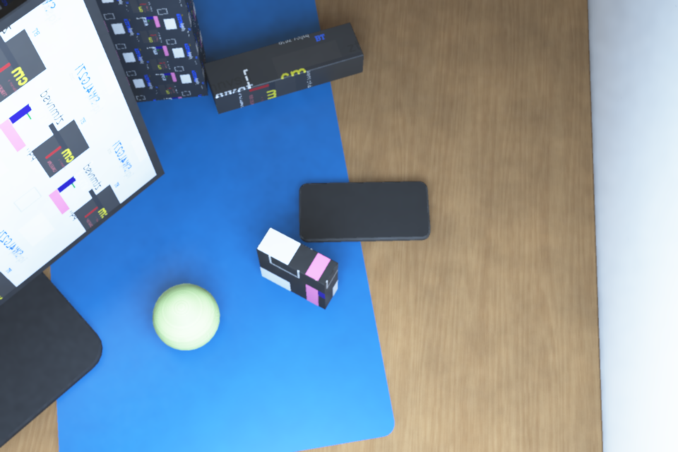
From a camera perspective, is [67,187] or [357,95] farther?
[357,95]

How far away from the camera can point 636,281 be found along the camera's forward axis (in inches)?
32.31

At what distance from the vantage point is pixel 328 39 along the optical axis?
1.010 metres

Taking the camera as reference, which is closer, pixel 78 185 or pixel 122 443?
pixel 78 185

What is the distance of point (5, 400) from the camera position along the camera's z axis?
2.883ft

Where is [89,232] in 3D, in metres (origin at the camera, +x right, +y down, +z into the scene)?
(-0.245, 0.007, 0.868)

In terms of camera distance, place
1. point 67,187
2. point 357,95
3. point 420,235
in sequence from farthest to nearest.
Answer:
point 357,95, point 420,235, point 67,187

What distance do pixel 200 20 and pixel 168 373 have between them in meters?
0.430

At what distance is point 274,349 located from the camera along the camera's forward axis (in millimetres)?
911

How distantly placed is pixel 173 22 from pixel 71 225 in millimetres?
227

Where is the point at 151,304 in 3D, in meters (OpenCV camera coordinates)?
(-0.197, 0.083, 0.928)

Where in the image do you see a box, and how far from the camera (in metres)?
[298, 268], 0.858 metres

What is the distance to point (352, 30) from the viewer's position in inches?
39.96

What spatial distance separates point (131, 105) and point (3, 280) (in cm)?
20.6

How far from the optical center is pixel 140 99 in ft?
3.323

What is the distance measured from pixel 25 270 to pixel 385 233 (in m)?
0.367

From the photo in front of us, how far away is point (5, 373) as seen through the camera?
889mm

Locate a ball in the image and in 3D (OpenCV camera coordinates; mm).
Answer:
(186, 316), at (-148, 88, 856)

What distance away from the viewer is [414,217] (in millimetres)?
959
